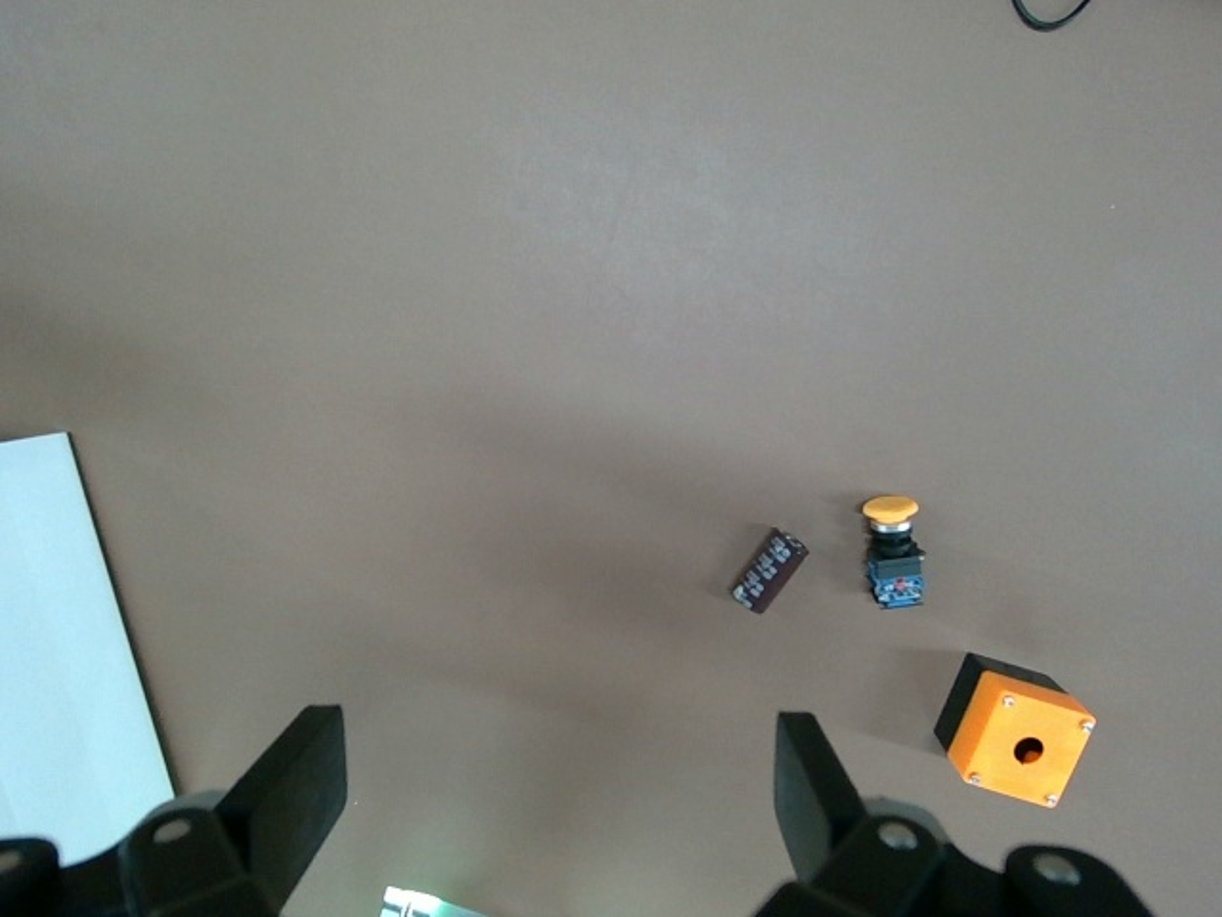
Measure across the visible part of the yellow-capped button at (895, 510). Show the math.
Real size ~ 3.8 cm
Opposite edges: (862, 510), (917, 510)
Size in pixels = 917 - 862 = 55 px
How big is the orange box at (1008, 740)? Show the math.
Real size ~ 9.8 cm
Opposite edges: (988, 788), (1037, 673)
Size in pixels = sqrt((1037 - 988)**2 + (788 - 673)**2) = 125 px
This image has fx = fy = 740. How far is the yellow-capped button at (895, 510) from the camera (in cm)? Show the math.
Distance = focal length * real size / size in pixels = 740 * 3.8 / 55 = 51.1 cm
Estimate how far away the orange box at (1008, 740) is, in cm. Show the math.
Distance = focal length * real size / size in pixels = 740 * 9.8 / 125 = 58.0 cm
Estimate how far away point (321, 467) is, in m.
0.587
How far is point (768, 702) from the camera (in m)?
0.602
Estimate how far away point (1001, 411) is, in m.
0.545
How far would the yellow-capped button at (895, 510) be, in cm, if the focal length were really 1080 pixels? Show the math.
Distance = focal length * real size / size in pixels = 1080 * 3.8 / 55 = 74.6 cm
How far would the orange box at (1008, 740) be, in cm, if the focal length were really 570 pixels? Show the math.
Distance = focal length * real size / size in pixels = 570 * 9.8 / 125 = 44.7 cm
